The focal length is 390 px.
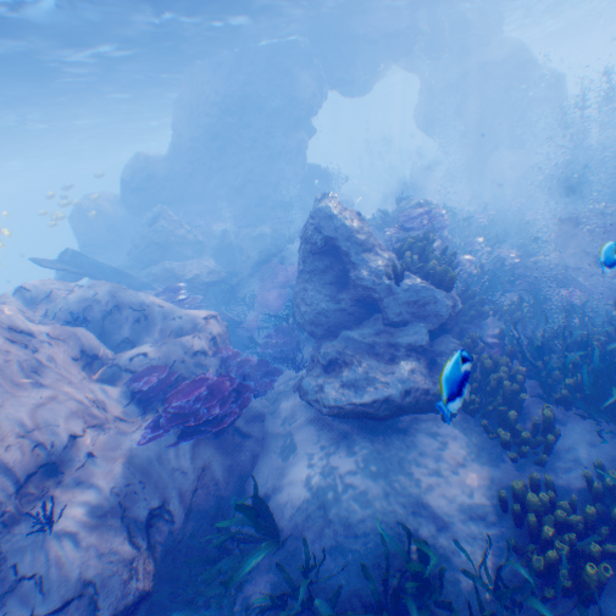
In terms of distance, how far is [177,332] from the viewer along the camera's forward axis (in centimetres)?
1068

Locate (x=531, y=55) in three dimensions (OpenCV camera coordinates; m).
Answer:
(14.51, -16.42, 23.97)

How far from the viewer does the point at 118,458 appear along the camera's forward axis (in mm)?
6976

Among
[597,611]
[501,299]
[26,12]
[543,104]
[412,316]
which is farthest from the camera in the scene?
[543,104]

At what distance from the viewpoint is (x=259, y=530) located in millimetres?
6037

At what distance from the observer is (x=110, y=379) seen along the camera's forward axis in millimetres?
9131

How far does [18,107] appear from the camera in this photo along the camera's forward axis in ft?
78.0

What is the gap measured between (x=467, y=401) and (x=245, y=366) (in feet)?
18.0

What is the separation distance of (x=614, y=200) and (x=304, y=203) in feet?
57.0

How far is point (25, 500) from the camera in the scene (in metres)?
6.24

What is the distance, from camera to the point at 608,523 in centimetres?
539

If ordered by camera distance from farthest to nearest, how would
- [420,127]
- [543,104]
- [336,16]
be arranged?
[420,127], [543,104], [336,16]

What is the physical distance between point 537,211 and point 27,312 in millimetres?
20632

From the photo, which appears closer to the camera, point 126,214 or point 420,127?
point 126,214

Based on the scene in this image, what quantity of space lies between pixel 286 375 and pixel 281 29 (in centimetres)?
1989

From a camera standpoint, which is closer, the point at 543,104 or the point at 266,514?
the point at 266,514

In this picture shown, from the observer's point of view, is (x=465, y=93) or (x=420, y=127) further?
(x=420, y=127)

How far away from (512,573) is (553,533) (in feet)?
2.44

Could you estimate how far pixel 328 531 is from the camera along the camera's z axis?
611cm

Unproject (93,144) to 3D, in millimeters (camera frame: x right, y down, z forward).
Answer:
(-24234, -18569, 43332)

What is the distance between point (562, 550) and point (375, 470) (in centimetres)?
261

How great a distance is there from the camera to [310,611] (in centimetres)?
558

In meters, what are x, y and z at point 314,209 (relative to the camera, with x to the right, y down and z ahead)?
(0.17, -2.67, 10.29)
